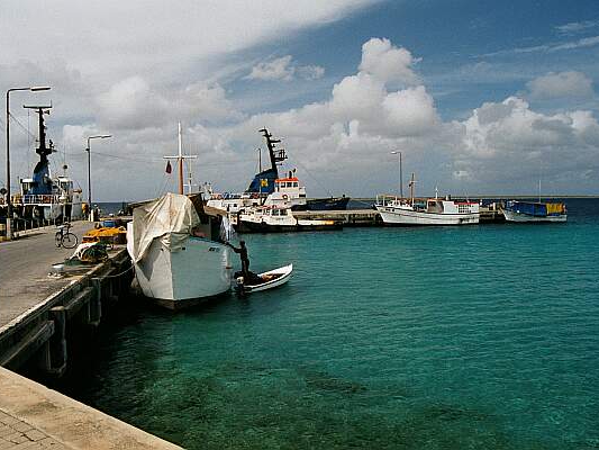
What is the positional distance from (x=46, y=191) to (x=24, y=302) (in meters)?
49.4

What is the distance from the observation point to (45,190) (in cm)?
5873

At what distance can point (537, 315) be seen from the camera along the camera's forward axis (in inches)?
857

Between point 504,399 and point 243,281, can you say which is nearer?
point 504,399

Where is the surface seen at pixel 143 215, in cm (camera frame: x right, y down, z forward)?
(-564, -34, 2086)

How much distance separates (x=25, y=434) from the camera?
6273mm

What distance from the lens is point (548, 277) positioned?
106 feet

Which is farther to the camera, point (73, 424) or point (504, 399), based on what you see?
point (504, 399)

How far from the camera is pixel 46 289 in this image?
15405 millimetres

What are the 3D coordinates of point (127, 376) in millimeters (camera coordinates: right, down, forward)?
(-4240, 3728, 14252)

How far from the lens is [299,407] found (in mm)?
11891

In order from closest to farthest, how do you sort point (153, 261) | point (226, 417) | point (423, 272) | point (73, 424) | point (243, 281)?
point (73, 424) → point (226, 417) → point (153, 261) → point (243, 281) → point (423, 272)

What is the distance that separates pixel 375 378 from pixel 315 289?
45.6 feet

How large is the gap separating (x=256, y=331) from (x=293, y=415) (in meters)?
7.55

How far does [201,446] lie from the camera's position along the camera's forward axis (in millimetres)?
10208

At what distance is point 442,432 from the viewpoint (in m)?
10.8

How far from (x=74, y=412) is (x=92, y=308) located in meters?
11.9

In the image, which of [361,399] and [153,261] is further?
[153,261]

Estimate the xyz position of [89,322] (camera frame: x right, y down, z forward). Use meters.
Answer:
(-6.40, 2.96, 17.59)

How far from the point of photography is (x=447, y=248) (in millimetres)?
49889

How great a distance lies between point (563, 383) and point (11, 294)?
13731mm

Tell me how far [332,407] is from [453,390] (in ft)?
9.99

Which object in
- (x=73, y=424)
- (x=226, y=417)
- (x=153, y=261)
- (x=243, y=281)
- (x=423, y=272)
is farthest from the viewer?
(x=423, y=272)
